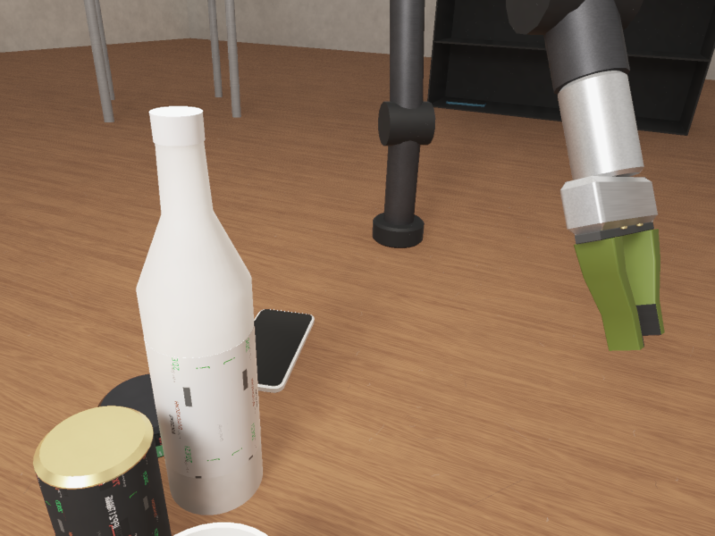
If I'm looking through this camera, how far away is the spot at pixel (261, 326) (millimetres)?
Approx. 648 mm.

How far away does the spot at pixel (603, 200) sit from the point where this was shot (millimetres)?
Approx. 338 mm.

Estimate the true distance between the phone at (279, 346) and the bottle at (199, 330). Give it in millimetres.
Approx. 271 mm.

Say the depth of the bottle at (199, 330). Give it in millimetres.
Approx. 347 mm.

